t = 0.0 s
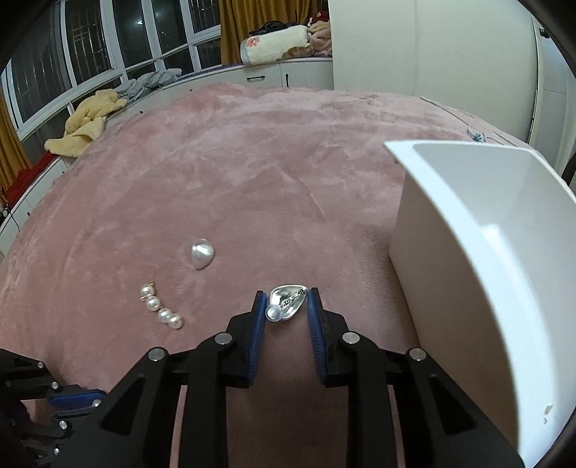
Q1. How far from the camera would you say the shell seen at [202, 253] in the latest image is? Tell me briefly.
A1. Estimated at 170 mm.

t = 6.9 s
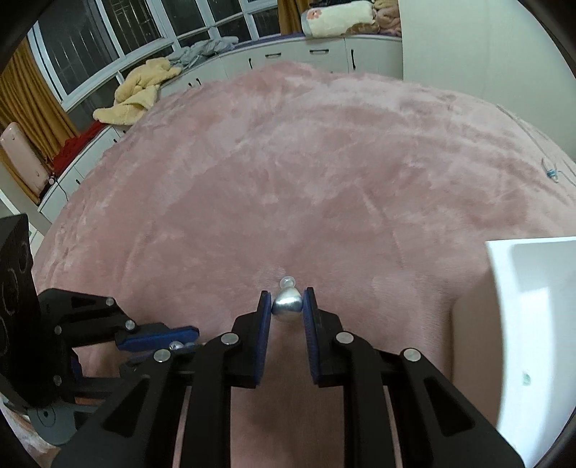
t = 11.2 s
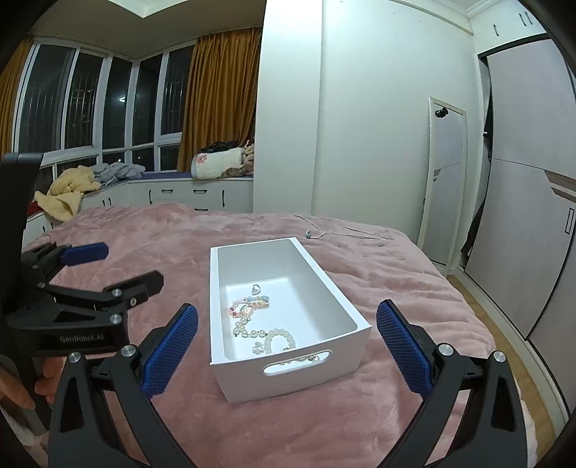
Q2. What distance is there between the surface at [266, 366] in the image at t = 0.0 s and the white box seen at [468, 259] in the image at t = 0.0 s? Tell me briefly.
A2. Estimated: 120 mm.

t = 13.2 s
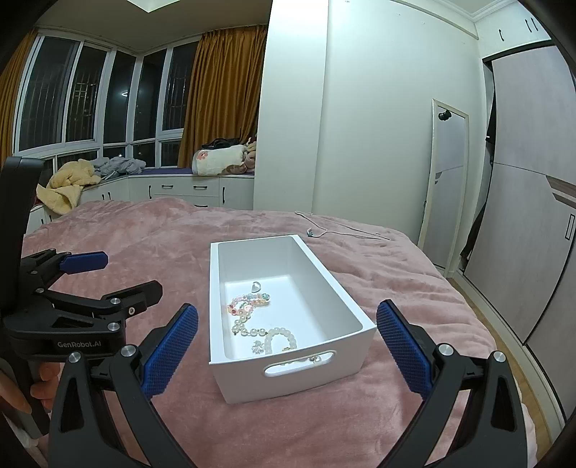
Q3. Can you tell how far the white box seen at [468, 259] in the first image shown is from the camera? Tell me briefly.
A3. Roughly 56 mm.

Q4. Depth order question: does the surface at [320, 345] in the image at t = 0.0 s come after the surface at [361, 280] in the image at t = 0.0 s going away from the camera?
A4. No

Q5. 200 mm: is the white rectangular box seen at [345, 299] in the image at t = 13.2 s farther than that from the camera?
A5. Yes

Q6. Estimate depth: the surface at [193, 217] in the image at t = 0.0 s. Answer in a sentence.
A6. It's about 199 mm away.

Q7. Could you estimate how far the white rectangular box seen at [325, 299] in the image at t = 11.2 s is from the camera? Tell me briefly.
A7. Estimated at 323 mm.

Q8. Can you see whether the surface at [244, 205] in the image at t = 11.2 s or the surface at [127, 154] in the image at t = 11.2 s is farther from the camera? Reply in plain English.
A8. The surface at [127, 154] in the image at t = 11.2 s, by depth.

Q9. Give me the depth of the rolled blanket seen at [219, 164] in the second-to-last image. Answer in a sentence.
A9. It's about 1626 mm away.

